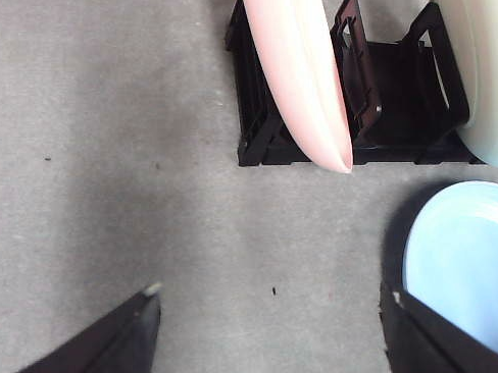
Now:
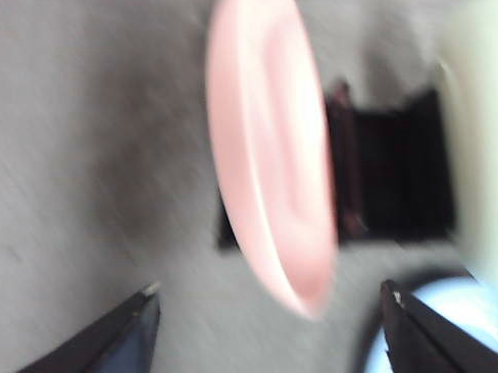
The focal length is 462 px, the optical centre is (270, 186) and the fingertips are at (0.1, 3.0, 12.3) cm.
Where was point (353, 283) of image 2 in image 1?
[372, 195]
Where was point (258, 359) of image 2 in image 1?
[286, 258]
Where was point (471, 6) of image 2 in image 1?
out of view
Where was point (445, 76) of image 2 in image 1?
out of view
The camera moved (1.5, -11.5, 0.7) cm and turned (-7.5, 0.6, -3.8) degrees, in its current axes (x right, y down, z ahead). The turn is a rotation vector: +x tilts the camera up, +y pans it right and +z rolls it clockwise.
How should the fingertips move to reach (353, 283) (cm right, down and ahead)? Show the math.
In image 1: (372, 195)
Lens distortion: small
Corrected for the turn = (372, 195) rotated by (7.5, -0.6, 3.8) degrees = (369, 141)
Disparity in y = 141 - 283 = -142 px
Pixels from centre = 141 - 186 = -45 px
Depth = (focal length × move down - pixels from centre × move ahead) / disparity = (462 × (-11.5) - (-45) × 0.7) / (-142) = (-5313 - (-31.5)) / (-142) = -5281.5 / (-142) = 37.2 cm
Right of the camera = (x - centre x) × depth / focal length = (353 - 270) × 37.2 / 462 = 6.7 cm
Down from the camera = (y - centre y) × depth / focal length = (283 - 186) × 37.2 / 462 = 7.8 cm
From the fingertips = (right, down, depth) - fingertips = (6.7, 7.8, 37.2) - (0.1, 3.0, 12.3) = (6.6, 4.8, 24.9) cm
Would closing now pinch that exact spot? no
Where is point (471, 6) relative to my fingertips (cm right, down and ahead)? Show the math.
In image 1: out of view, so can't triangulate
Depth ≈ 28.1 cm
Right of the camera ≈ 12.1 cm
Down from the camera ≈ -10.8 cm
From the fingertips = (right, down, depth) - fingertips = (12.1, -10.8, 28.1) - (0.1, 3.0, 12.3) = (12.0, -13.8, 15.8) cm
Would closing now pinch that exact spot? no
